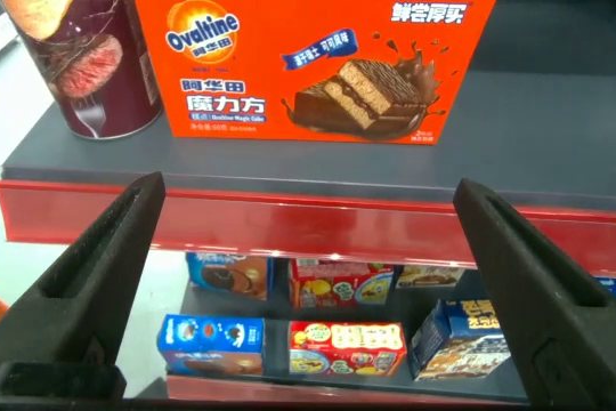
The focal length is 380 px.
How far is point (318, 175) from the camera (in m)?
0.220
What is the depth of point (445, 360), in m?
0.453
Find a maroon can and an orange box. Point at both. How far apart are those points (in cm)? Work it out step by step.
Maroon can: pixel (80, 33), depth ≈ 19.8 cm
Orange box: pixel (321, 70), depth ≈ 20.2 cm
Gap in the image plane ≈ 13.0 cm
Depth gap = 20.2 − 19.8 = 0.4 cm
Total distance = √(gap in the image plane² + depth gap²) = √(13.0² + 0.4²) = 13.0 cm
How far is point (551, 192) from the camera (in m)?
0.210
